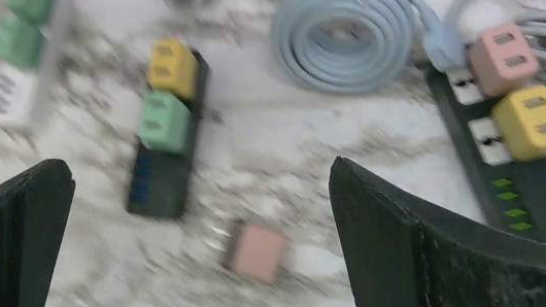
Which way, left or right, would the loose pink plug travel in the picture if someone kicked it straight at the black power strip located at (166, 161)?
[A] right [B] left
-> [B] left
Seen from the reverse side of a transparent slide of this photo, which side of the white strip located at (13, 94) is the loose pink plug on: left or right?
[A] left [B] right
-> [A] left
To push the white strip located at (13, 94) away from the black power strip located at (166, 161), which side of the white strip located at (13, 94) does my hand go on, left or right, from the camera's view?
[A] left [B] right
-> [B] right
